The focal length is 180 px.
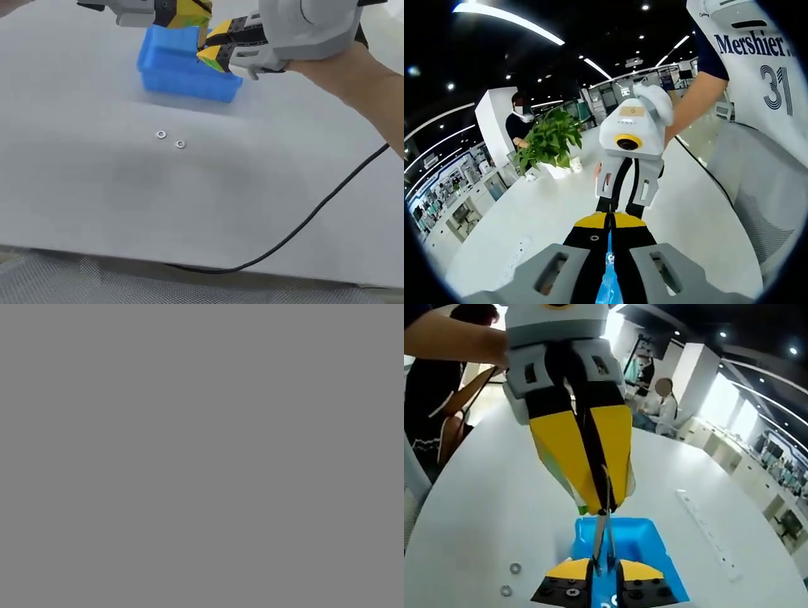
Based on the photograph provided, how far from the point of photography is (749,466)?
1900 mm

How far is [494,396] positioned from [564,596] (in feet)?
11.810

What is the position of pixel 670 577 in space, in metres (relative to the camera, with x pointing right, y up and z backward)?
(0.088, -0.159, -0.187)

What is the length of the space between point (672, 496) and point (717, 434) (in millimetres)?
2867

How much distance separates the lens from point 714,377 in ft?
11.437

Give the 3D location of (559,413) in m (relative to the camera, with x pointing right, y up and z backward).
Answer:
(-0.024, 0.022, -0.088)

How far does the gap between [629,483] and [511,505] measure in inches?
9.76

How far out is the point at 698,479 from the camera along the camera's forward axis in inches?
24.55

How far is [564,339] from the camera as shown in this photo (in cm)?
11.6

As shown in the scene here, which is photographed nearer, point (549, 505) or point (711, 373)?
point (549, 505)

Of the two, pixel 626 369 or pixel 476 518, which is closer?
pixel 476 518

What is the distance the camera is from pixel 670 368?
12.785ft

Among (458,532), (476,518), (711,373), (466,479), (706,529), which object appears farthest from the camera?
(711,373)

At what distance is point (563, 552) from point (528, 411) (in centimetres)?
20.8

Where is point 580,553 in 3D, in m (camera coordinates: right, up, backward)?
(-0.033, -0.120, -0.199)

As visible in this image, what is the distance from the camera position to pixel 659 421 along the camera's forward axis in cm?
224.2

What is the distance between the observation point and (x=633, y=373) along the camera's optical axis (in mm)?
1815

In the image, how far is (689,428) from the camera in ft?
11.096

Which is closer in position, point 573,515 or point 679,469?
point 573,515

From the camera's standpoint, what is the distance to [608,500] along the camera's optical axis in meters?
0.078

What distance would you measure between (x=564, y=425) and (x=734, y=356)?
4.565m

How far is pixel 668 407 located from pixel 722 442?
1191 mm

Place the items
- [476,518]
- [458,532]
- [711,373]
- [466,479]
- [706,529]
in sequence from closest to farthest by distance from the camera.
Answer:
1. [458,532]
2. [476,518]
3. [466,479]
4. [706,529]
5. [711,373]
